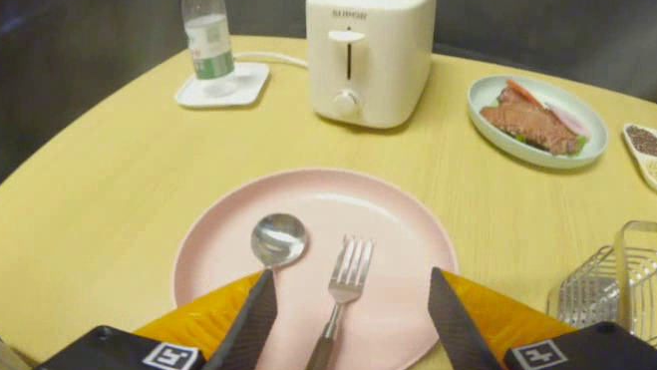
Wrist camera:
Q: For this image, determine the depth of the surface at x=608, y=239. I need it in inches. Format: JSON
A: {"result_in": 9.2}
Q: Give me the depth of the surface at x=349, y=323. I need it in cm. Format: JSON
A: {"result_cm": 21.7}
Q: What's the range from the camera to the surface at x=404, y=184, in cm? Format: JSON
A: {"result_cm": 32.3}
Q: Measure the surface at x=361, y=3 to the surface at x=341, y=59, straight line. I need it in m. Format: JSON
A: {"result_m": 0.076}
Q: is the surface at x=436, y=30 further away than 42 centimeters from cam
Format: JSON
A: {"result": true}
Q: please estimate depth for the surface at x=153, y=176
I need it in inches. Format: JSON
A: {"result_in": 13.9}
